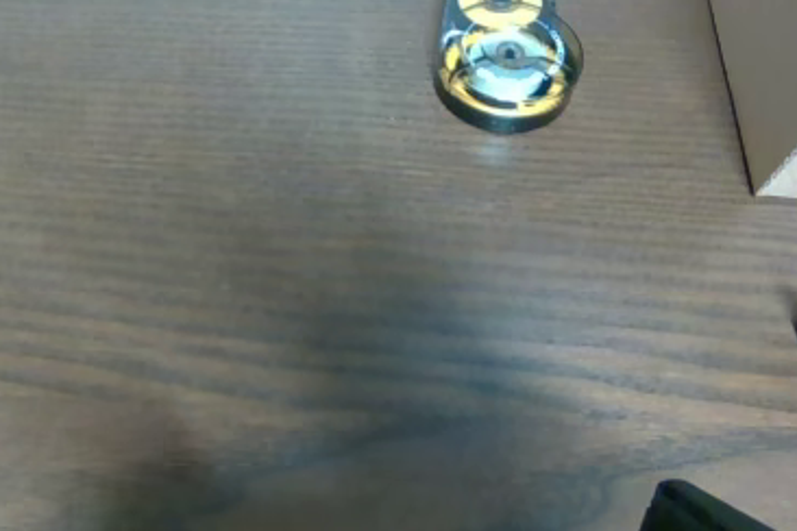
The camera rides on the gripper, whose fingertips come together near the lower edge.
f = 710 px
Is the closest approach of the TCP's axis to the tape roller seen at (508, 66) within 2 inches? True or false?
false
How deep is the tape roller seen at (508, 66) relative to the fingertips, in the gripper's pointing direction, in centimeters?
16.2 centimeters
